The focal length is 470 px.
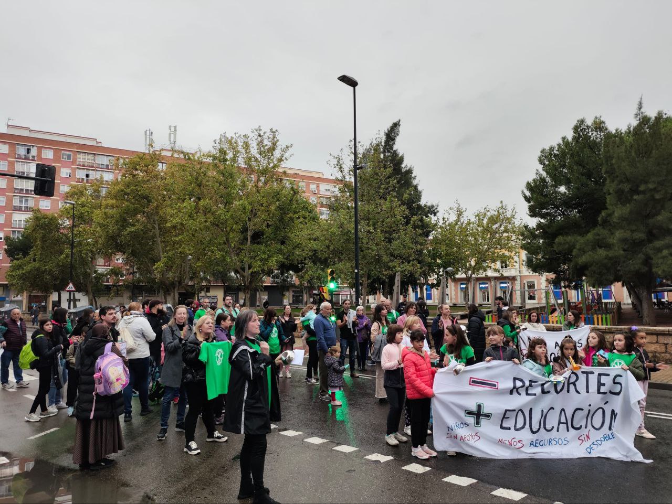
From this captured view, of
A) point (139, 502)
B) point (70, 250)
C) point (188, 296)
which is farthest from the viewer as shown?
point (188, 296)

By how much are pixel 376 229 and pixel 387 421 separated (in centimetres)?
2066

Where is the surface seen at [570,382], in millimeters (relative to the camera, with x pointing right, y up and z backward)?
(3039, -1684, -6082)

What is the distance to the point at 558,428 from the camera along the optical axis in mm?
5949

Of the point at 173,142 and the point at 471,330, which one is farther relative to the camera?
the point at 173,142

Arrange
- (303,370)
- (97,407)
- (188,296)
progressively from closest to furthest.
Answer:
(97,407), (303,370), (188,296)

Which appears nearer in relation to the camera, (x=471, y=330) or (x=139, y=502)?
(x=139, y=502)

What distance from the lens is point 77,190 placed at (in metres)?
46.7

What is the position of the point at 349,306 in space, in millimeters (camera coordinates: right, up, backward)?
(374, -1454, -12648)

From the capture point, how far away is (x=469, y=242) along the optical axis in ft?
161

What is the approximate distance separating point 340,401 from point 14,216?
6994 centimetres

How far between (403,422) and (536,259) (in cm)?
2407

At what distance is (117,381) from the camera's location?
5.60 metres

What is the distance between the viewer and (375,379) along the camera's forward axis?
11461mm

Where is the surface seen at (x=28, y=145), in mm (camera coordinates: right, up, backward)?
(-42193, 14676, -64438)

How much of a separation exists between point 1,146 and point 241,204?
169 ft

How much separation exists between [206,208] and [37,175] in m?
15.4

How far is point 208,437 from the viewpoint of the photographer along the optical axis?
6645 millimetres

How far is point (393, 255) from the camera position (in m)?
28.7

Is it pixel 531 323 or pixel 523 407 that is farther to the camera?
pixel 531 323

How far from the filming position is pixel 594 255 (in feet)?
66.9

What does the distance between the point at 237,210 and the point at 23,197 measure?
4951 centimetres

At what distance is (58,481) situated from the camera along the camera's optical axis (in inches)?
208
